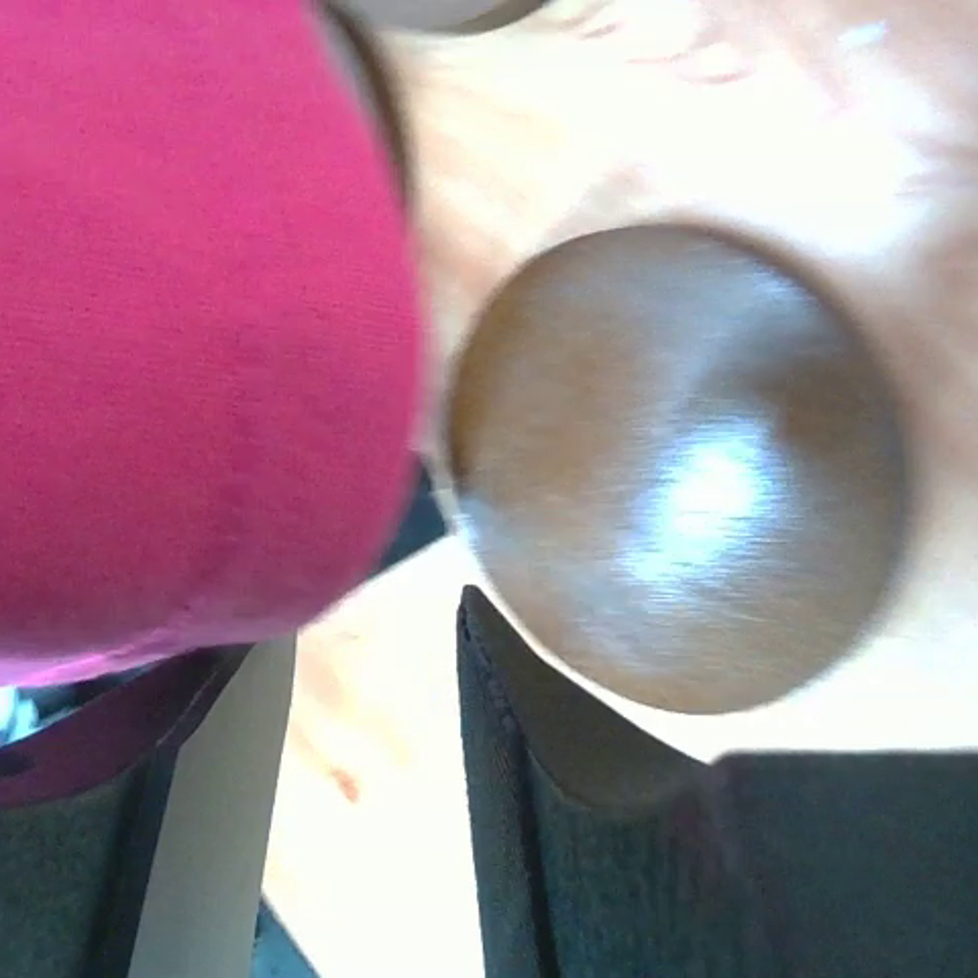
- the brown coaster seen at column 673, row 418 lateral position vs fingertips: Right 6.5 centimetres
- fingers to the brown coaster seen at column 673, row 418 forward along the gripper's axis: 5.5 centimetres
